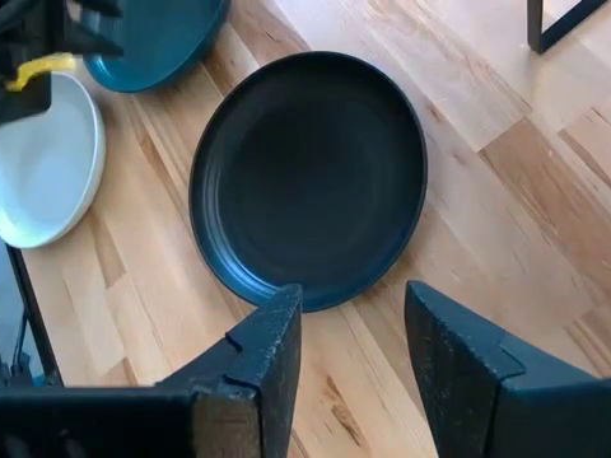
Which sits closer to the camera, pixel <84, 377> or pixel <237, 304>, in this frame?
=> Pixel <237, 304>.
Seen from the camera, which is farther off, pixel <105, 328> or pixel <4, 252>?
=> Pixel <4, 252>.
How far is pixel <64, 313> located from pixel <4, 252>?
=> 5.4 inches.
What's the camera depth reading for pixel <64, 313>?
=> 17.5 inches.
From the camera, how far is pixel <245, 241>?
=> 13.5 inches.
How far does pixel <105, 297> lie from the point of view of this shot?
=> 16.6 inches.
